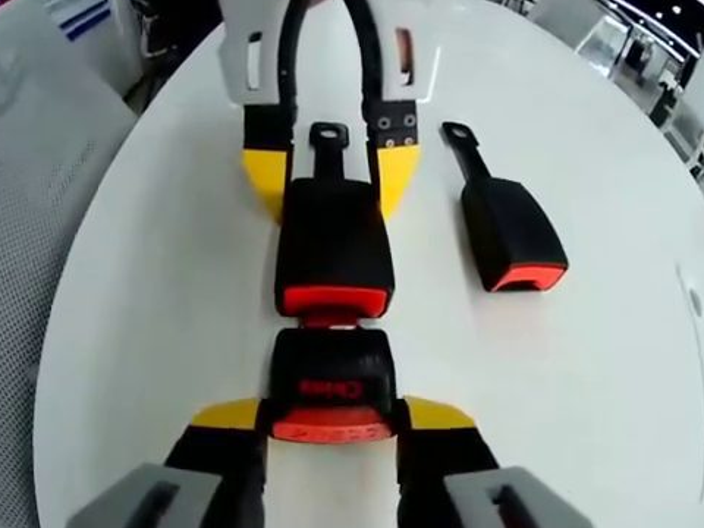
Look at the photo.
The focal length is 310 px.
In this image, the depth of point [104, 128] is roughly 0.191 m.
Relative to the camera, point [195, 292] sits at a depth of 0.146 m.
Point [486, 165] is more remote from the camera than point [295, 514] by 0.113 m.
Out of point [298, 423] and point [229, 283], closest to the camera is point [298, 423].
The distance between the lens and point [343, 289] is 0.124 m.
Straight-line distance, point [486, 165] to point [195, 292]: 0.215 m.
